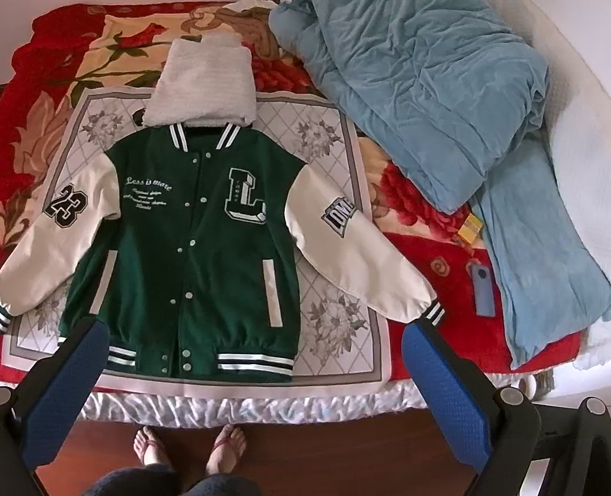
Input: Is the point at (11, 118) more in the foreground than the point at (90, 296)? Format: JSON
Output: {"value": false}
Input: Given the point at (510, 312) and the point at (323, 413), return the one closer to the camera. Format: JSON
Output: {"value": "point at (323, 413)"}
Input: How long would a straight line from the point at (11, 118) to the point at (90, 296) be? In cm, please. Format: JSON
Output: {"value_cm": 67.5}
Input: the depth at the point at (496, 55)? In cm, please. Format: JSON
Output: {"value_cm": 73.3}
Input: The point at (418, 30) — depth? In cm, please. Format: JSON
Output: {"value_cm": 82.0}
